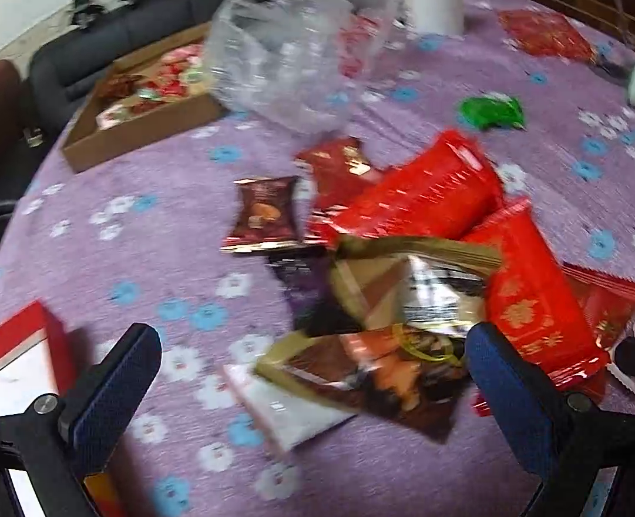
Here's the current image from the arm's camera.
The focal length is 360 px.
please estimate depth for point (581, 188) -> 21.0 centimeters
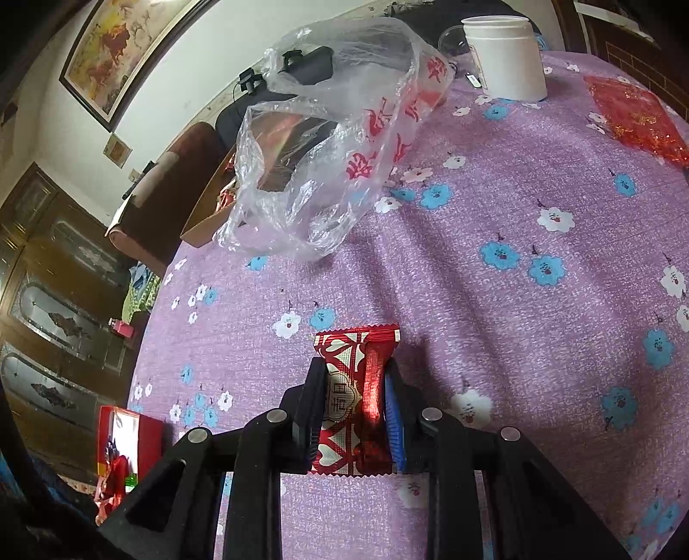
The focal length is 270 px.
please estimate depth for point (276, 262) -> 24.0 centimeters
